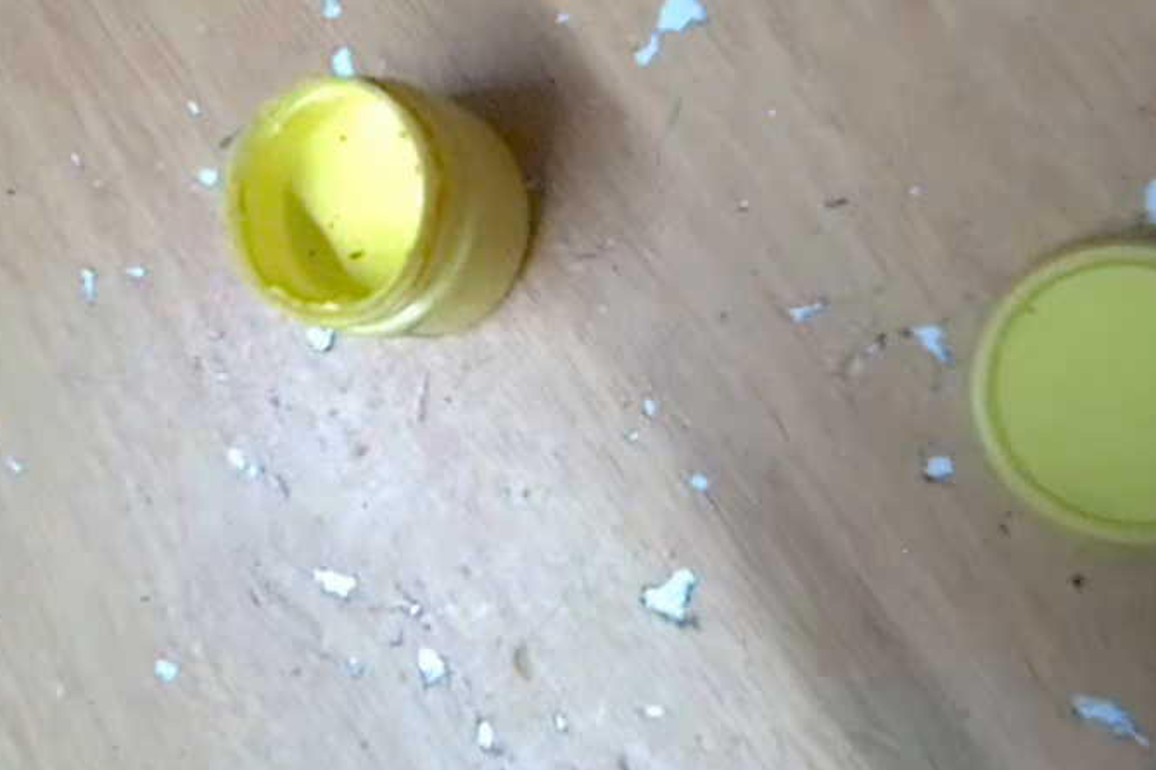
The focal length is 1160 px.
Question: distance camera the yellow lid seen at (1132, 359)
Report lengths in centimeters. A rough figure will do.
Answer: around 13 centimeters

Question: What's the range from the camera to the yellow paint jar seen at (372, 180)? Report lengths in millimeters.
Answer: around 155 millimeters

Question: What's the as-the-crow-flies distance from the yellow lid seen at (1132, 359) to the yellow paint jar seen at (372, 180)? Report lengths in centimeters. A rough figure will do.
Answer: around 9 centimeters

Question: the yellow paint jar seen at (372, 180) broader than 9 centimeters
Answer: no

